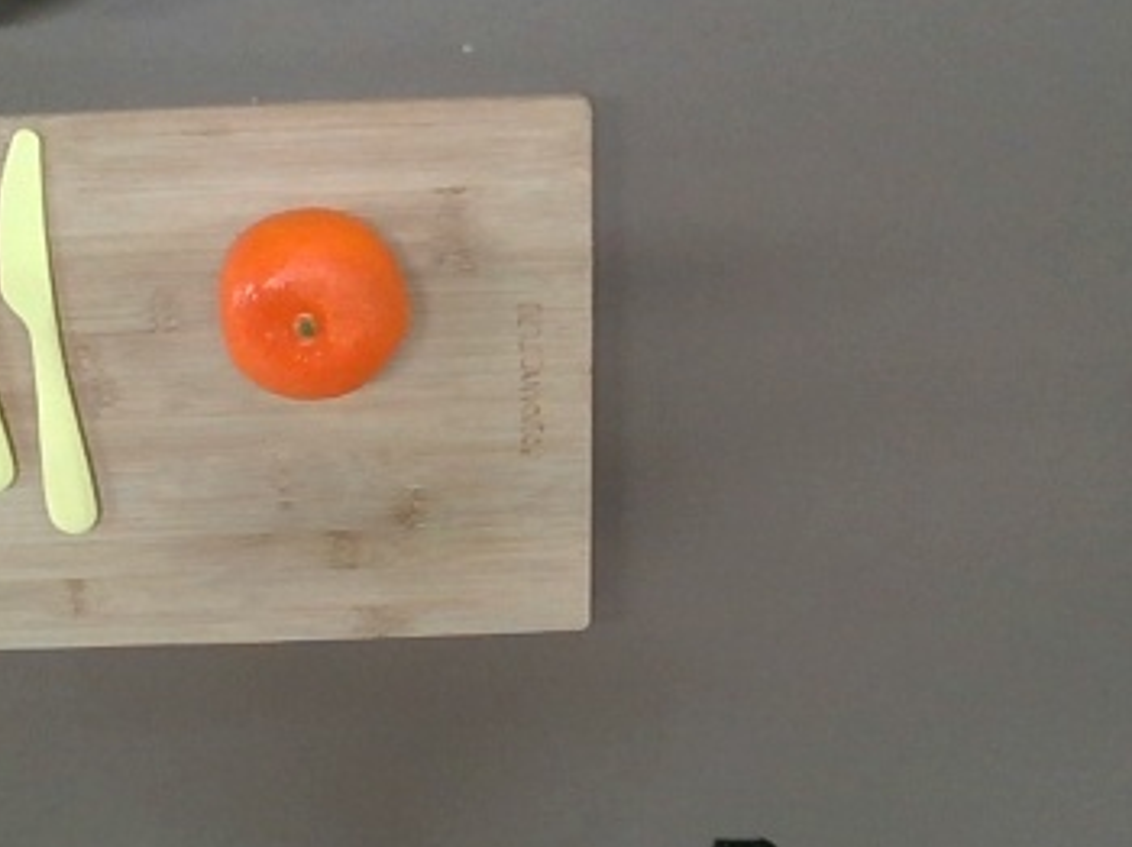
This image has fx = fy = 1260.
the orange at column 308, row 282 physical width:
0.072 m
the wooden cutting board at column 418, row 502 or the orange at column 308, row 282 farther away:
The wooden cutting board
depth of the pale yellow plastic knife at column 21, row 202:
0.510 m
